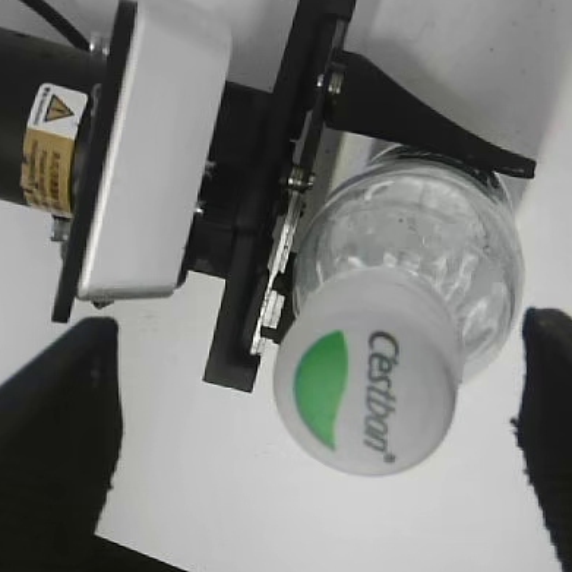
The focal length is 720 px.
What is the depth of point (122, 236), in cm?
17.1
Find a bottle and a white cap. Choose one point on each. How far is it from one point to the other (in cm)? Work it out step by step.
Bottle: pixel (423, 319), depth ≈ 12.4 cm
White cap: pixel (372, 360), depth ≈ 12.4 cm
Offset across the image ≈ 1.1 cm
Depth offset = 12.4 − 12.4 = 0.0 cm
Straight-line distance = √(offset across the image² + depth offset²) = √(1.1² + 0.0²) = 1.1 cm
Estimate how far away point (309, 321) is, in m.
0.130
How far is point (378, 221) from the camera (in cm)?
17.0
